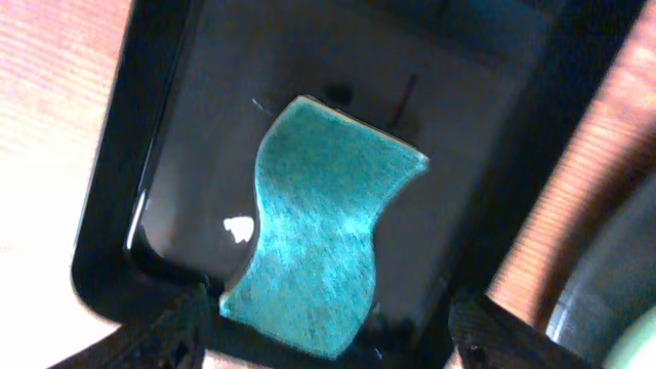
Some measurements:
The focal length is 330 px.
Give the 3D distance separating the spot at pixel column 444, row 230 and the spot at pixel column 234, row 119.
13.1 cm.
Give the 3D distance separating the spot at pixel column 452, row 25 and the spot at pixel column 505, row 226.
10.3 cm.
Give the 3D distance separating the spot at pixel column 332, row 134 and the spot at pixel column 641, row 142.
17.9 cm.
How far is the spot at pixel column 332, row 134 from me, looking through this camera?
14.6 cm.
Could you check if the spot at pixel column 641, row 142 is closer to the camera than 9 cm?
No.
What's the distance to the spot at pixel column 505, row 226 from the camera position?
16.2 cm.
